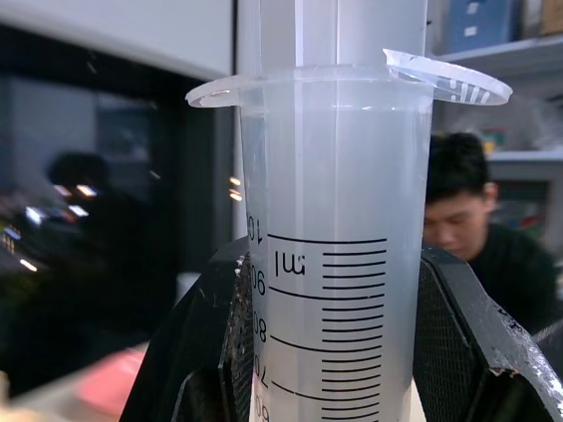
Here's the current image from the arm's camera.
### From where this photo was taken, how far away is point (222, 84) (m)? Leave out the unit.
0.08

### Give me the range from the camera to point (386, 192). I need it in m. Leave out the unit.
0.07

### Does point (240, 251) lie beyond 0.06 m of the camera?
yes

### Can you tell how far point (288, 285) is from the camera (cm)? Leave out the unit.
8

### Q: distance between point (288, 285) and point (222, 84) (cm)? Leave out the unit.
4

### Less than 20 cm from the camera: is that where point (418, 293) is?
yes

